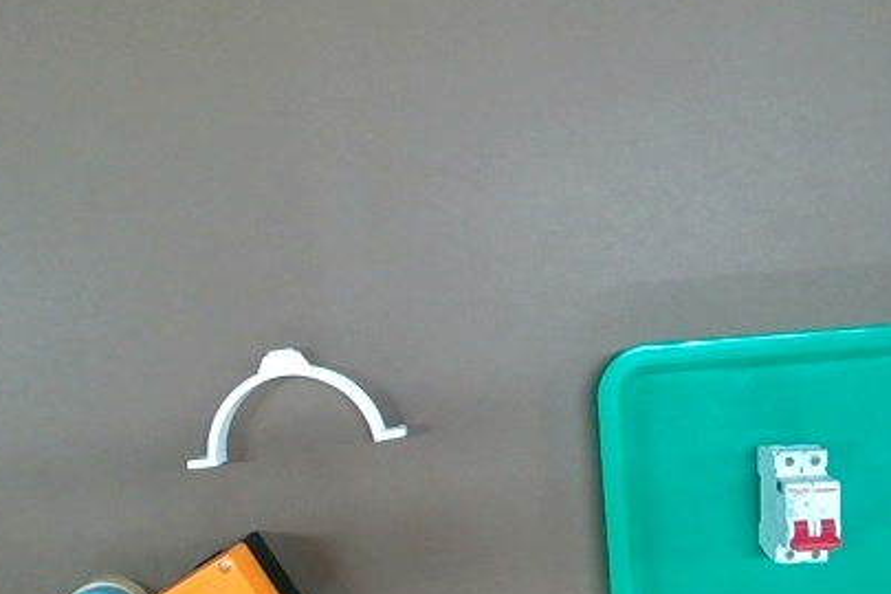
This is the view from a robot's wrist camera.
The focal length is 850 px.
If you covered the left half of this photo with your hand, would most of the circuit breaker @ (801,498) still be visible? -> yes
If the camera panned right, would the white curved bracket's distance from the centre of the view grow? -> yes
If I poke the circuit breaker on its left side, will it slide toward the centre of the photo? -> no
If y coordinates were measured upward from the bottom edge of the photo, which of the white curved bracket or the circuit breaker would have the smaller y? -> the circuit breaker
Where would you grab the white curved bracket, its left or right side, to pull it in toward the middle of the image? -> right
